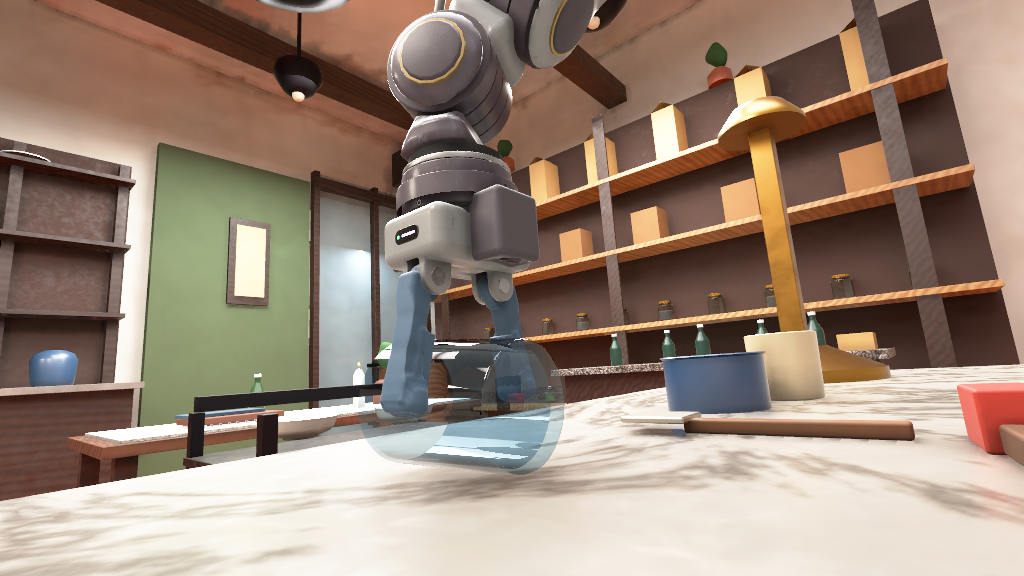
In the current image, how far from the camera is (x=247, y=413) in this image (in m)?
2.046

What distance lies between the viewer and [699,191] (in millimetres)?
3603

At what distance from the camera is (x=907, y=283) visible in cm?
274.9

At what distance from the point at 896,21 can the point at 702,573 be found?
158.08 inches

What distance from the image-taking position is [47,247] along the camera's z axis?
10.463ft

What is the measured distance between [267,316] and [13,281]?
1.673 meters

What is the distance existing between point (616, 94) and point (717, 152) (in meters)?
1.373

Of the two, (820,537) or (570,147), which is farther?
(570,147)

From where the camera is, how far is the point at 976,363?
2531 mm

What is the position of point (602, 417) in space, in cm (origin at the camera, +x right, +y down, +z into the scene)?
(9.3, 13.3, 47.9)

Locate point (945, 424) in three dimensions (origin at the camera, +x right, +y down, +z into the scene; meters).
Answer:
(0.284, 0.089, 0.306)

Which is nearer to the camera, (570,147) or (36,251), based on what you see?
(36,251)

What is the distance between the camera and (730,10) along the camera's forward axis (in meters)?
3.890

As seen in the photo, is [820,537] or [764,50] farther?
[764,50]

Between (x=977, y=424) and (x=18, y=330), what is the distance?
4.421 meters

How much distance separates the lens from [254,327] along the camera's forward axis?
428.1 cm

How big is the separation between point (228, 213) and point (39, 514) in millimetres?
4754

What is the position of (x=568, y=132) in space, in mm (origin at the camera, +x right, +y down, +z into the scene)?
(590, -1625, 4882)

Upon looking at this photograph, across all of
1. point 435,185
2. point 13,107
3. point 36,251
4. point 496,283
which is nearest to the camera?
point 435,185

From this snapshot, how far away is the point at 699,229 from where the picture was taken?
3.248m

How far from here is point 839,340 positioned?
222.6 cm

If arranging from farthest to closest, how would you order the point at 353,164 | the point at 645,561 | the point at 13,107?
the point at 353,164
the point at 13,107
the point at 645,561

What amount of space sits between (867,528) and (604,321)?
13.030 feet
